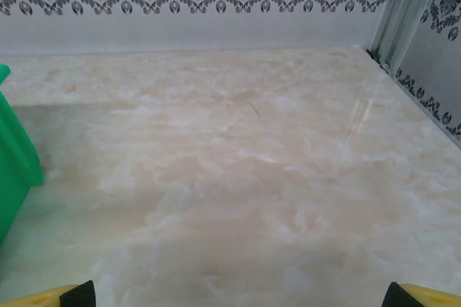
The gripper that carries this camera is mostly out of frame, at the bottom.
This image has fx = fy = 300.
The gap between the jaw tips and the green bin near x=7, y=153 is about 0.188 metres.
